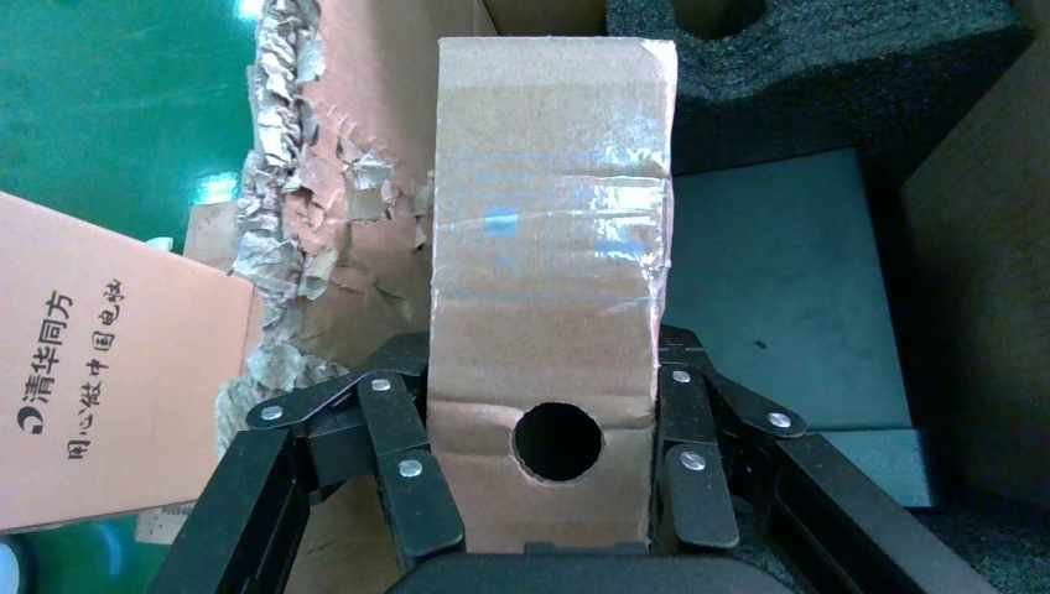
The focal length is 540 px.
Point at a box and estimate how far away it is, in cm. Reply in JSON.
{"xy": [121, 316], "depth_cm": 85.3}
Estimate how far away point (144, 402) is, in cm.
87.1
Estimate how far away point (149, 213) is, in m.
1.545
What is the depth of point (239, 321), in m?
1.121
